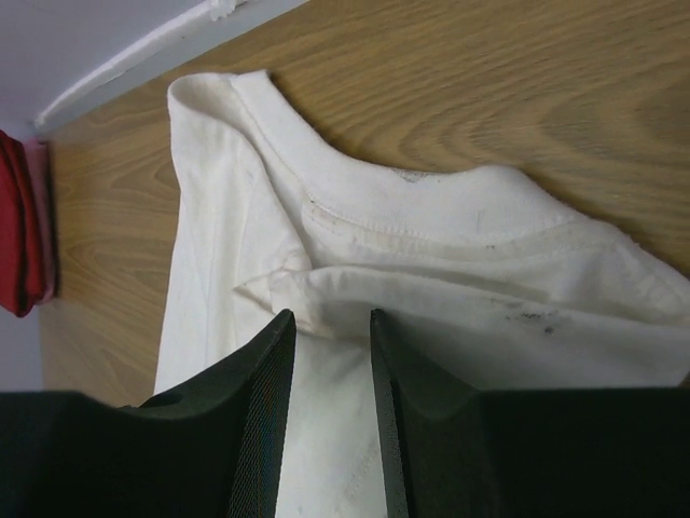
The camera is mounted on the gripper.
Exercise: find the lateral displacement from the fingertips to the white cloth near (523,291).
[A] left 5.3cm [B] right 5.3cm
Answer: B
